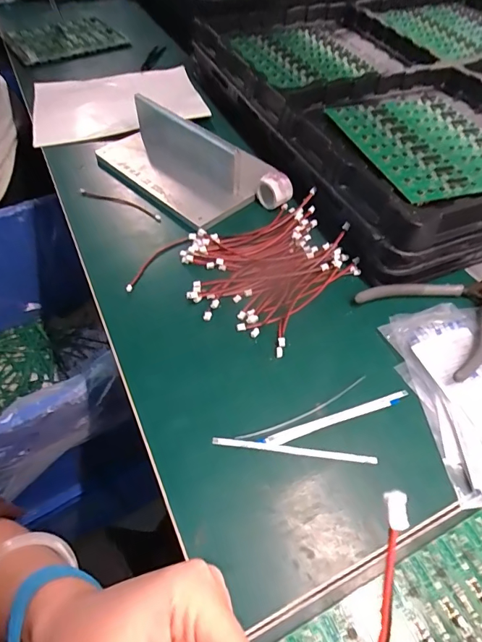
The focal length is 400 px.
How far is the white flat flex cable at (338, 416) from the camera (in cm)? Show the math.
Edge pixels: (265, 442), (407, 392)
True size ≈ 11.7 cm
Size in the image = √((407 - 265)² + (442 - 392)²) = 151 px
Distance from the camera = focal length · true size / size in the image = 400 · 11.7 / 151 = 31.0 cm
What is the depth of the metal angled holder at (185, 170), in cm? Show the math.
Edge pixels: (135, 96), (260, 181)
True size ≈ 18.0 cm
Size in the image = √((260 - 135)² + (181 - 96)²) = 151 px
Distance from the camera = focal length · true size / size in the image = 400 · 18.0 / 151 = 47.7 cm
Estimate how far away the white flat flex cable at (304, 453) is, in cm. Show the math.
Edge pixels: (212, 440), (377, 461)
True size ≈ 12.3 cm
Size in the image = √((377 - 212)² + (461 - 440)²) = 166 px
Distance from the camera = focal length · true size / size in the image = 400 · 12.3 / 166 = 29.6 cm
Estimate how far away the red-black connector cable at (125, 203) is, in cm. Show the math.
Edge pixels: (79, 189), (161, 217)
True size ≈ 10.0 cm
Size in the image = √((161 - 79)² + (217 - 189)²) = 87 px
Distance from the camera = focal length · true size / size in the image = 400 · 10.0 / 87 = 46.0 cm
